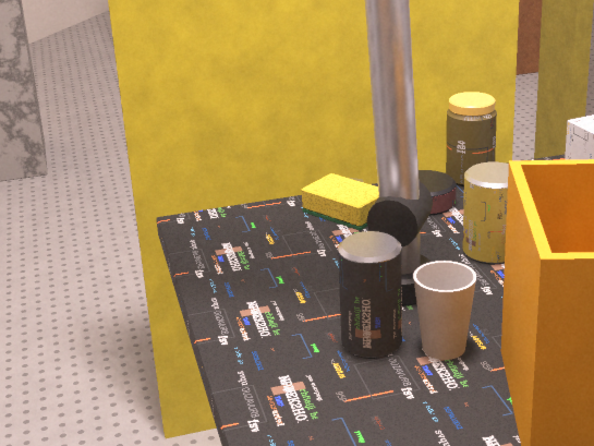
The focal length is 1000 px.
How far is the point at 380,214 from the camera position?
3.653 feet

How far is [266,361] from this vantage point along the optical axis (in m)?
1.069

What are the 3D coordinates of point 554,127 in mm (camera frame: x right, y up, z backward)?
(751, 280, -2880)

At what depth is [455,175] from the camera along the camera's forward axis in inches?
56.53

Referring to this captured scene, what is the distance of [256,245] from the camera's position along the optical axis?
1309mm

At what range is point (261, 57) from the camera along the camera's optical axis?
1656mm

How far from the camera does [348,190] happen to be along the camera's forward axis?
1364 mm

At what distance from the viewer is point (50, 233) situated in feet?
9.021

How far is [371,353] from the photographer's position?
3.463 ft

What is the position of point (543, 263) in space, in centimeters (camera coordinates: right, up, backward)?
(19.6, -3.2, -78.8)

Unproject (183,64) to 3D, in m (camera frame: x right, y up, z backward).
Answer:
(-0.185, 0.258, -1.628)

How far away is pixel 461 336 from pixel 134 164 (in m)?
0.806

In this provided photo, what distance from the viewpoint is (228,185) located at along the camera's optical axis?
68.50 inches

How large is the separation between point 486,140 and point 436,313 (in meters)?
0.453
